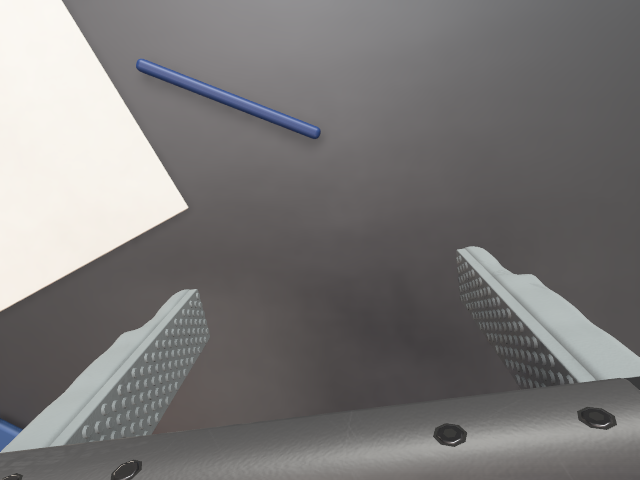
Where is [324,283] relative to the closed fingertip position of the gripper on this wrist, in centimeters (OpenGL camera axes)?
(0.1, -2.2, -26.1)

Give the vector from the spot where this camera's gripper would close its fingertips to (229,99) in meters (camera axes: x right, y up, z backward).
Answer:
(-0.086, 0.153, -0.208)

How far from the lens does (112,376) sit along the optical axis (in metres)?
0.122

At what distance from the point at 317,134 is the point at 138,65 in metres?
0.174

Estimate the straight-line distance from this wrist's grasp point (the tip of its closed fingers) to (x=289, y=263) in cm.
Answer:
25.9

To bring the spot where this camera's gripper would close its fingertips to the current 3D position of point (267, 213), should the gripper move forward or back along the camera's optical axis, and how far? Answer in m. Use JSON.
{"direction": "forward", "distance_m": 0.244}

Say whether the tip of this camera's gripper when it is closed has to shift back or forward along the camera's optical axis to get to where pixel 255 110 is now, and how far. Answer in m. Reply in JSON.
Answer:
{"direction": "forward", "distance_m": 0.209}

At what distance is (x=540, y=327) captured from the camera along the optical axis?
0.353 ft

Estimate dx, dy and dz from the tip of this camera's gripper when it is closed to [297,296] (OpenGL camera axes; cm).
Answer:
(-2.7, -3.6, -26.6)

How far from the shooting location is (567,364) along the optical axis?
0.301 ft

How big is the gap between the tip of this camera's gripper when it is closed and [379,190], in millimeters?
250

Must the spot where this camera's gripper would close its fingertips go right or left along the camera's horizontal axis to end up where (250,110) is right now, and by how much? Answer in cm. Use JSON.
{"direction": "left", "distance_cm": 6.8}

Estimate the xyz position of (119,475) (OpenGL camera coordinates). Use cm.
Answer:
(-3.1, -3.7, -6.6)

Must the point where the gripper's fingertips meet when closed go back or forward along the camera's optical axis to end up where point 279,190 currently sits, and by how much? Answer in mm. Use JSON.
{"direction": "forward", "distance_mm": 237}

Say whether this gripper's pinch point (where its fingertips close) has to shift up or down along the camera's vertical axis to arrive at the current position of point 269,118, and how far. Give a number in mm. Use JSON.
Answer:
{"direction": "up", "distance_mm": 136}

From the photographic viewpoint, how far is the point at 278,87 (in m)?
0.397

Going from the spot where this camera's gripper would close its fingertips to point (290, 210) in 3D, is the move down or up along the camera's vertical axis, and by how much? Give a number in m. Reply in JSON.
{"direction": "up", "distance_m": 0.053}

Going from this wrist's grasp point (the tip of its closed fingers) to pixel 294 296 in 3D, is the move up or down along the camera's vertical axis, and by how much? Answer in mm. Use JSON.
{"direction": "down", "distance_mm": 36}
